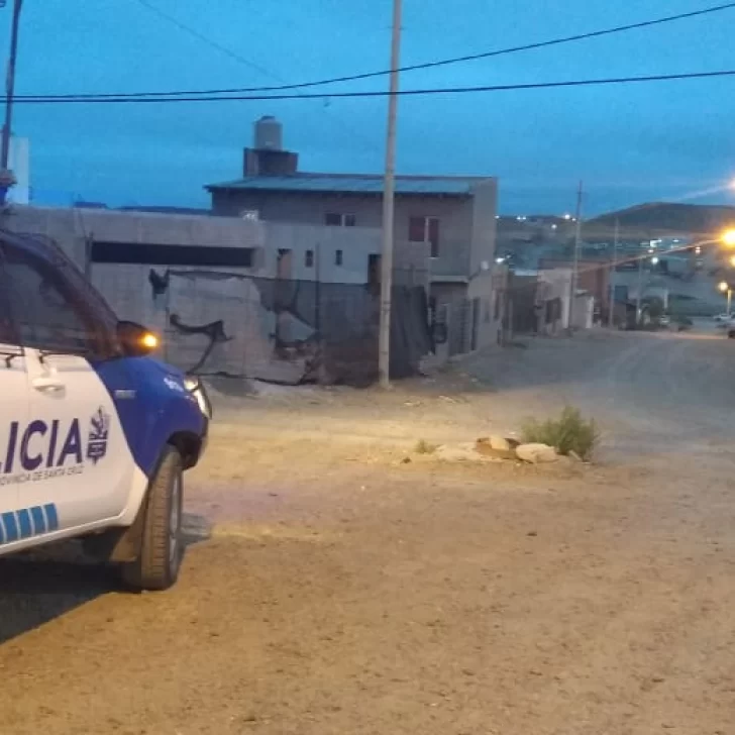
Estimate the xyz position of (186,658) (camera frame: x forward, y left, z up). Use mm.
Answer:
(6180, 870, -1398)

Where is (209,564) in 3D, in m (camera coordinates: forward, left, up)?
(8.30, 1.02, -1.27)

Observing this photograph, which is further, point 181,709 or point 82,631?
point 82,631

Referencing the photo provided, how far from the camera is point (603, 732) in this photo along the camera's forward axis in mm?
5375

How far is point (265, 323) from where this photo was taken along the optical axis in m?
23.3

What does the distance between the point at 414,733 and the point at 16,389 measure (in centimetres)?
231

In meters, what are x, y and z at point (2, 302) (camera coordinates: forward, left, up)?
(6.07, 1.72, 0.31)

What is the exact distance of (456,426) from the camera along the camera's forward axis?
1938cm

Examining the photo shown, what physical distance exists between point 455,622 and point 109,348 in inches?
94.2

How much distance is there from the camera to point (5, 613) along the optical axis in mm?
6902

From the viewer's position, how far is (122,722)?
5.28 meters

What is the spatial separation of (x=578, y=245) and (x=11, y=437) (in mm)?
64465

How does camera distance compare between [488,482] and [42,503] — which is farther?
[488,482]

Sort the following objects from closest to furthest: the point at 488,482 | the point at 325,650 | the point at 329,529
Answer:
1. the point at 325,650
2. the point at 329,529
3. the point at 488,482

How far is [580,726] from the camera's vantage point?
17.8 feet

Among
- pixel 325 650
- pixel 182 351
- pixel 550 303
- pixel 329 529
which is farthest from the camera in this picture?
pixel 550 303

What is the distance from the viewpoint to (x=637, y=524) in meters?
10.6

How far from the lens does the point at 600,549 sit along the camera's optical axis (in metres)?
9.39

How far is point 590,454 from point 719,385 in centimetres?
1747

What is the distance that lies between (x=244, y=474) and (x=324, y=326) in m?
11.5

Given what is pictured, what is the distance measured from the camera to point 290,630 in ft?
22.2

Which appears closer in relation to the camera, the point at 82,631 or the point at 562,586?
the point at 82,631

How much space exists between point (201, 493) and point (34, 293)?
16.9ft
